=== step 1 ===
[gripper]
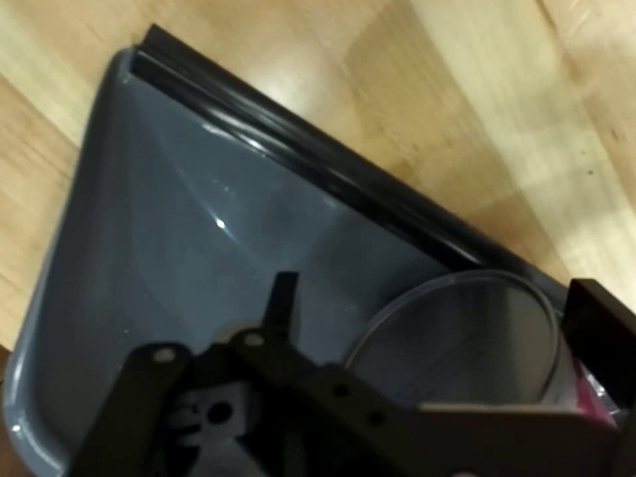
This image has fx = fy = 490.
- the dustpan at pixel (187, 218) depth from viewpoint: 0.20m
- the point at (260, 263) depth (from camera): 0.21m
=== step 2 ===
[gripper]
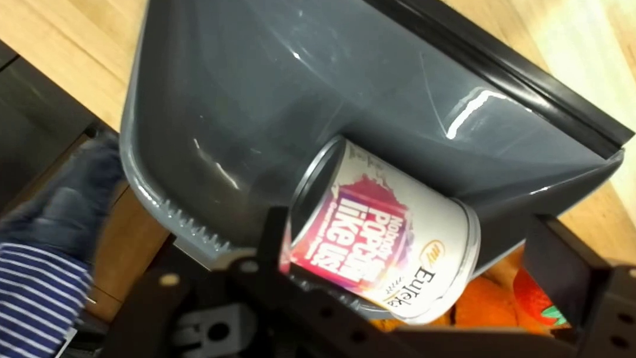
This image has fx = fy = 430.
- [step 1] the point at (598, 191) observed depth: 0.15m
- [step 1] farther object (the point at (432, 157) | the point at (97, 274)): the point at (97, 274)
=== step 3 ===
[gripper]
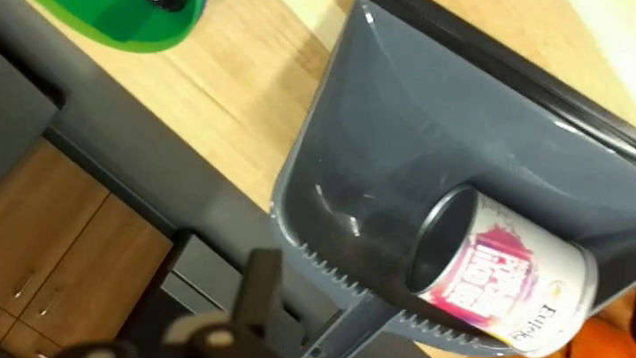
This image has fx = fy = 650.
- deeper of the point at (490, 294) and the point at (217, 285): the point at (217, 285)
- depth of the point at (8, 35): 2.16m
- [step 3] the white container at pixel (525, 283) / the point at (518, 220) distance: 0.04m
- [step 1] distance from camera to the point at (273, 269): 0.21m
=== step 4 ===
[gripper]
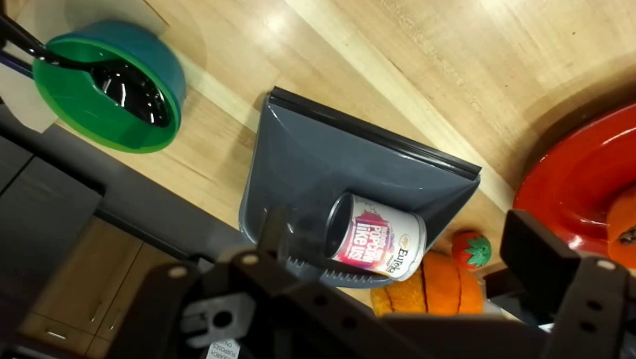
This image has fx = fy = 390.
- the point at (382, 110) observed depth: 0.37m
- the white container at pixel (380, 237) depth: 0.41m
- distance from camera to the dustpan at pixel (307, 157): 0.42m
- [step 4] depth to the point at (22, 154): 2.04m
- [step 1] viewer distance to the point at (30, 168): 0.21m
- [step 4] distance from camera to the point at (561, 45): 0.30m
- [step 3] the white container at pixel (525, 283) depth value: 0.37m
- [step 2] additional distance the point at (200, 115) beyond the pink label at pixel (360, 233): 0.07m
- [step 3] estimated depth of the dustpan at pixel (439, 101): 0.37m
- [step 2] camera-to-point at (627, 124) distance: 0.20m
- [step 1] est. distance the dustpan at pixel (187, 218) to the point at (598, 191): 0.15m
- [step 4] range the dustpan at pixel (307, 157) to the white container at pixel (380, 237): 0.12m
